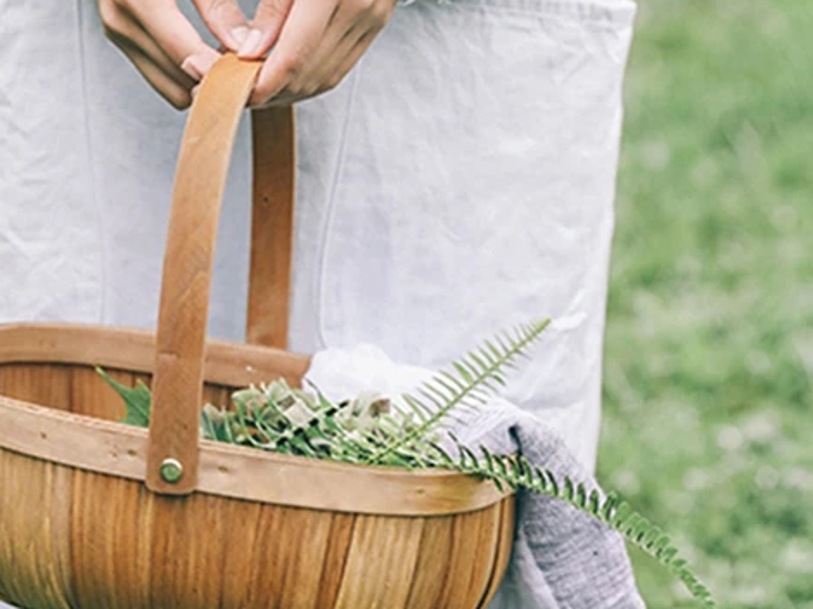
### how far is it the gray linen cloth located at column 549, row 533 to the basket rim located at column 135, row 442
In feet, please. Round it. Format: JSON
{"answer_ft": 1}

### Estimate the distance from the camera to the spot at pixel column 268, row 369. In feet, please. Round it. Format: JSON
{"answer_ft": 6}

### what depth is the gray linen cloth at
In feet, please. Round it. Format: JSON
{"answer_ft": 6}

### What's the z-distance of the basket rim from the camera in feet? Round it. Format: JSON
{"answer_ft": 5}

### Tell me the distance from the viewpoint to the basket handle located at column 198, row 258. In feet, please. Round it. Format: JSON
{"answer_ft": 5}

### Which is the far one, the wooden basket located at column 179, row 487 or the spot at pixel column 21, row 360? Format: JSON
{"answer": "spot at pixel column 21, row 360"}

